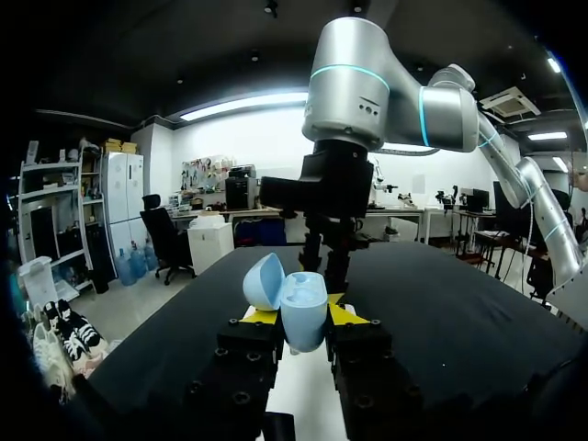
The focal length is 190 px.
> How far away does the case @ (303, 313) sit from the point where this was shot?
9 cm
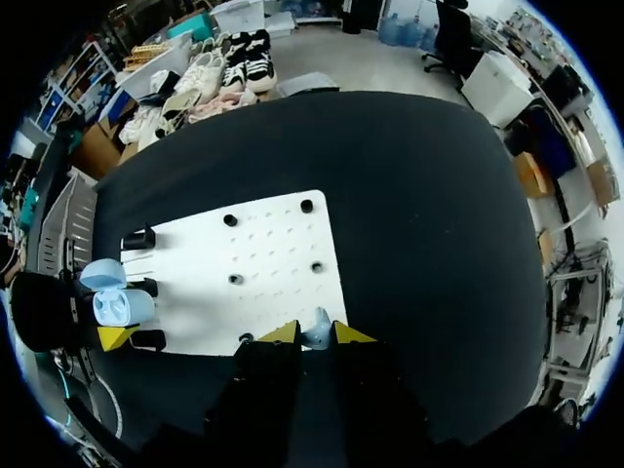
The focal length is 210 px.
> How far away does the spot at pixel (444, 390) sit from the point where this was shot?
18 cm
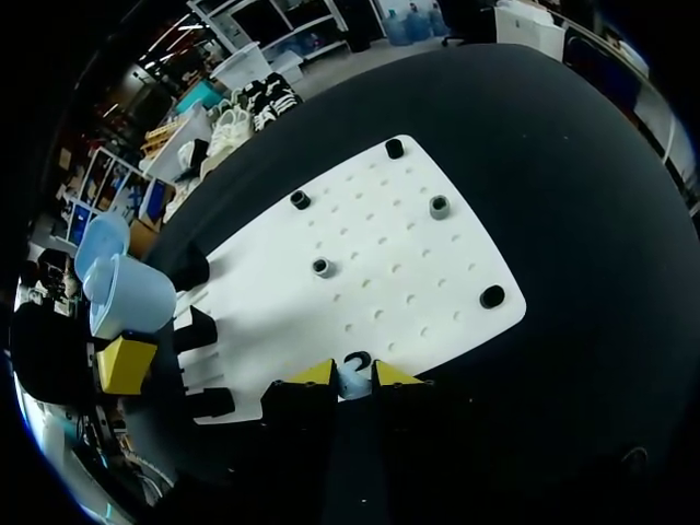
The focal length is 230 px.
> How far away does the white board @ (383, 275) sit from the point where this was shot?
13 cm
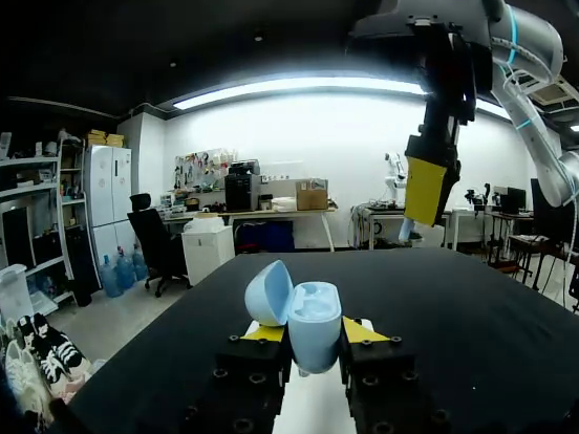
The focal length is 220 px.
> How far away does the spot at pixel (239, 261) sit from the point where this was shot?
60 cm
